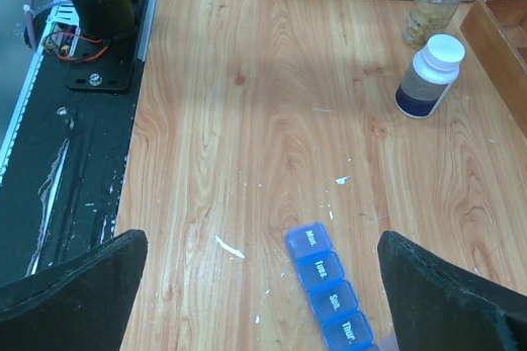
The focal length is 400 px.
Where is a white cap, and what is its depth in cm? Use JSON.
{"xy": [444, 51], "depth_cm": 39.3}
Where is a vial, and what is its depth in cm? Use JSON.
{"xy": [433, 73], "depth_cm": 40.4}
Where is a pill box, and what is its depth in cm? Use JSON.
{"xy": [347, 334], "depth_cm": 32.4}
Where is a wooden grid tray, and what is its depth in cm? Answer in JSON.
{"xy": [520, 30], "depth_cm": 54.0}
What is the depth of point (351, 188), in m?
0.413
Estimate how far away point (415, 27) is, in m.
0.489
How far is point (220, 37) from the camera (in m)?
0.499
